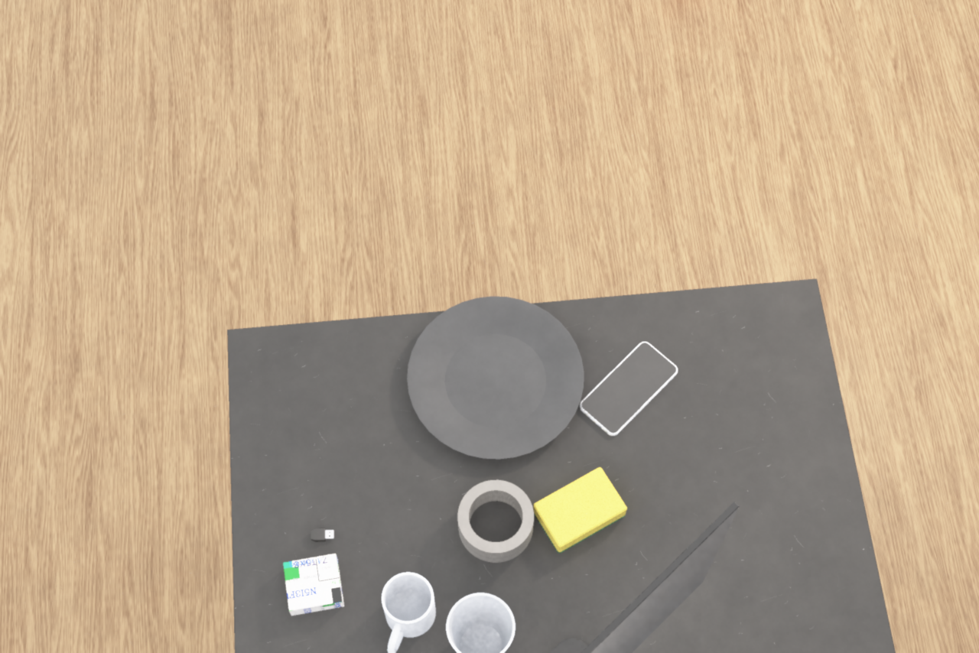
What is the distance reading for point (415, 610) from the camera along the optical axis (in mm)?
2073

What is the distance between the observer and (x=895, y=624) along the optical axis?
284.3 cm

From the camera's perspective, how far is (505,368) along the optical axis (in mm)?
2227

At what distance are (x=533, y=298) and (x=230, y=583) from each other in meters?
0.851

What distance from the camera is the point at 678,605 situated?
194.6 cm

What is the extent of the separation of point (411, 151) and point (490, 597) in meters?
1.521

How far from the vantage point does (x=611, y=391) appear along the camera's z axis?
220.7 centimetres

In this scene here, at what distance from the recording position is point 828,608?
81.77 inches

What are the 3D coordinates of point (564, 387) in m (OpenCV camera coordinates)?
(0.110, 0.090, 2.205)

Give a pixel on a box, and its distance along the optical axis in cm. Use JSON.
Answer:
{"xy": [313, 584], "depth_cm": 206.4}

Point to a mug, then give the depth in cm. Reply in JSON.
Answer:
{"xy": [408, 607], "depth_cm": 207.4}

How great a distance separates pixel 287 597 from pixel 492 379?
0.439 meters

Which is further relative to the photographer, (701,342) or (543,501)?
(701,342)

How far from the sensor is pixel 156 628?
284.2 cm

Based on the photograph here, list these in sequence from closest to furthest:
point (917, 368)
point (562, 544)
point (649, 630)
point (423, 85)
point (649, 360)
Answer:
point (649, 630)
point (562, 544)
point (649, 360)
point (917, 368)
point (423, 85)

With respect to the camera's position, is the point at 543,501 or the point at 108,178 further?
the point at 108,178

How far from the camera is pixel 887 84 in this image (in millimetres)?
3361

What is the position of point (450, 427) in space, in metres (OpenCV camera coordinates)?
(-0.058, 0.147, 2.178)

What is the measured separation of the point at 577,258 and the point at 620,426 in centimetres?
103.4
